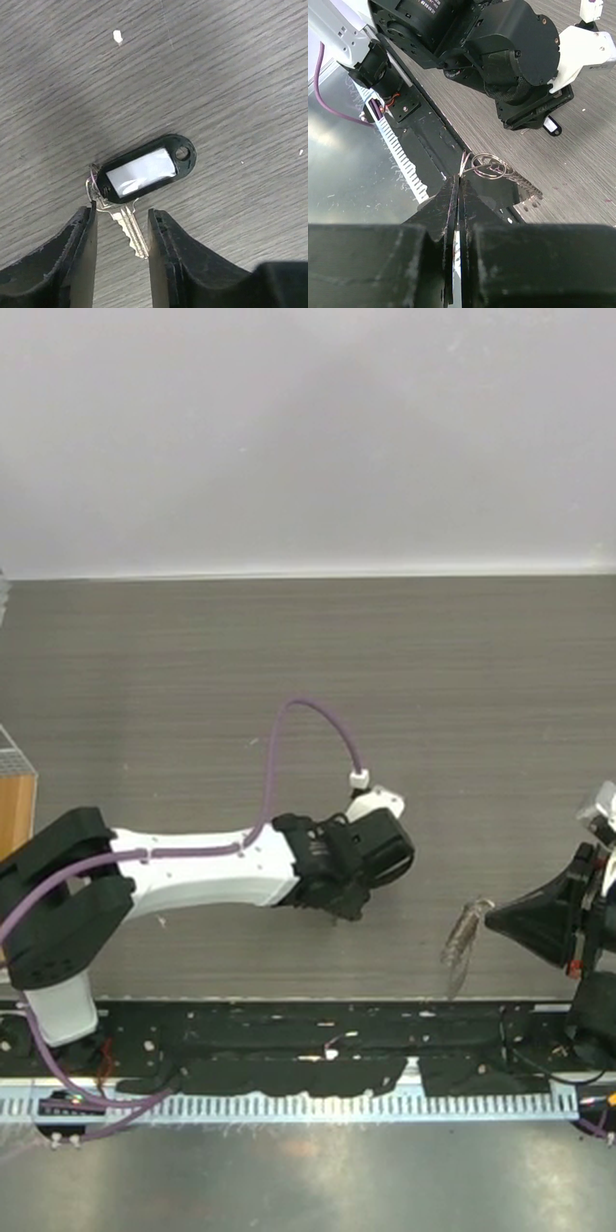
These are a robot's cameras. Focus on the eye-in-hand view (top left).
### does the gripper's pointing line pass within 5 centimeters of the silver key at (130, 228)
Yes.

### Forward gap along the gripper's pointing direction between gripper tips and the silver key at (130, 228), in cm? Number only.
0.7

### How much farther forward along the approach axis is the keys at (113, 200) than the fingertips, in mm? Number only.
12

